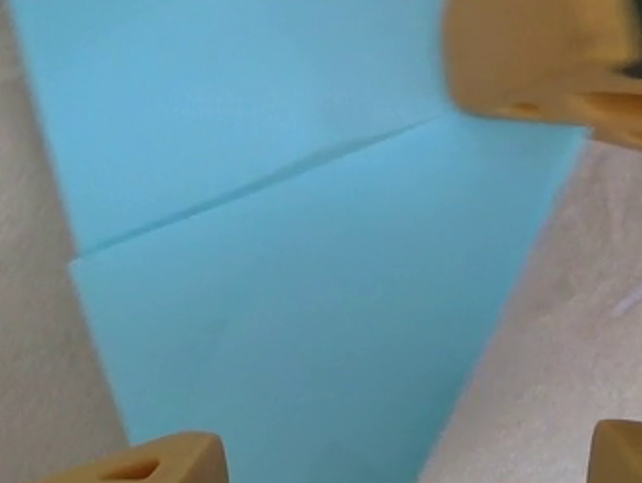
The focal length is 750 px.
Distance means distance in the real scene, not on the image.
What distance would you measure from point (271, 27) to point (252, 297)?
52 millimetres

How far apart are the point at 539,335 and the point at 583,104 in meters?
0.08

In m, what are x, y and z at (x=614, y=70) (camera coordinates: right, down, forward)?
(0.028, -0.016, 0.068)

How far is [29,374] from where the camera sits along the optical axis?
0.15 metres

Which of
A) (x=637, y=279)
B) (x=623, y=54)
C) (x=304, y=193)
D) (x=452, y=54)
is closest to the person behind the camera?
(x=623, y=54)

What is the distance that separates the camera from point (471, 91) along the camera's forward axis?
9.6 cm

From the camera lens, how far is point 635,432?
0.278 feet

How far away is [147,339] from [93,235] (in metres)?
0.02

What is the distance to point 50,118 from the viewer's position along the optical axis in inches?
5.86

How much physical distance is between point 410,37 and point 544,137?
0.04 meters

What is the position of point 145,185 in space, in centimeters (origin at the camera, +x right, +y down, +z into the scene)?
(-3.3, -1.1, 14.6)

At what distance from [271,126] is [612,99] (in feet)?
0.24

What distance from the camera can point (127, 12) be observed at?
0.15 m

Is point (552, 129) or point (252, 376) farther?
point (252, 376)

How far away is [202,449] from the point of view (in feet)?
0.29

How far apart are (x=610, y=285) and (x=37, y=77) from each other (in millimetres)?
125

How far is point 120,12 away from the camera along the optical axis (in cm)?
14.8

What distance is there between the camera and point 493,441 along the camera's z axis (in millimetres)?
152

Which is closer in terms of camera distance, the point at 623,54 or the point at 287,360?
the point at 623,54

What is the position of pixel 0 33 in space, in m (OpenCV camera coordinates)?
(-0.063, -0.041, 0.152)

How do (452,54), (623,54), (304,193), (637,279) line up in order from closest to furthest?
(623,54)
(452,54)
(304,193)
(637,279)

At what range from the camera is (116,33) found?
0.486 ft

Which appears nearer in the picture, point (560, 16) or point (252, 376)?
point (560, 16)
